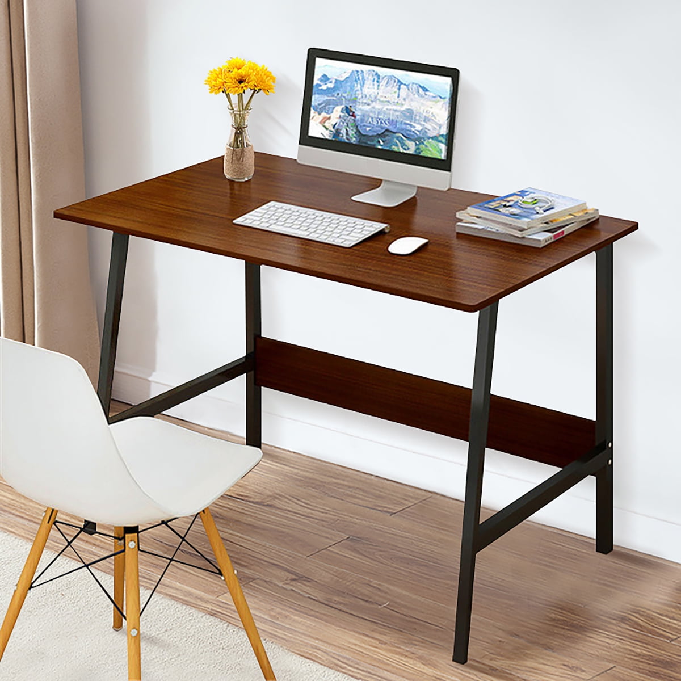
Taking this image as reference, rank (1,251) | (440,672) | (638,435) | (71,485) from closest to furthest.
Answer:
1. (71,485)
2. (440,672)
3. (638,435)
4. (1,251)

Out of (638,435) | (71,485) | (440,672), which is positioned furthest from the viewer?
(638,435)

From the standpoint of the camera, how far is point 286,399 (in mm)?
3104

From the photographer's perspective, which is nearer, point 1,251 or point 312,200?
point 312,200

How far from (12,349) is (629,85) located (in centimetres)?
138

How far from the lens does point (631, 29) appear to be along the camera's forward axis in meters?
2.35

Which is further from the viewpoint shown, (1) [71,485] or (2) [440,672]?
(2) [440,672]

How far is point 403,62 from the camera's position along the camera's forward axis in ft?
8.03

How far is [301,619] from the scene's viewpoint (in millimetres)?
2326

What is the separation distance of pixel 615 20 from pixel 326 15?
0.70 m

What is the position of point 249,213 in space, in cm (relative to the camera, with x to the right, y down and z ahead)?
(-19, -26, 239)

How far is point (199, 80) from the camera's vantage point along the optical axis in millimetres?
2973

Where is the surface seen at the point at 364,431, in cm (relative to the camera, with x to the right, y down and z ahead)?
(6, 23, 299)

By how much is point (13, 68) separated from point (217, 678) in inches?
67.1

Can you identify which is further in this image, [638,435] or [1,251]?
[1,251]

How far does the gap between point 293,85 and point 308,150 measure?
0.31 metres

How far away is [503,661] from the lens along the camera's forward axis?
2211mm

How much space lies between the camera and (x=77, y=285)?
3.22m

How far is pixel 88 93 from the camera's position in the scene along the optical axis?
318 centimetres

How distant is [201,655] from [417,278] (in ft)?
2.66

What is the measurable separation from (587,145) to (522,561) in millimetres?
913

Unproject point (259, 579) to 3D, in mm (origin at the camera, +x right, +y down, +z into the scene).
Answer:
(-171, 505, 2475)

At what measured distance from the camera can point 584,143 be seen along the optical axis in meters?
2.47
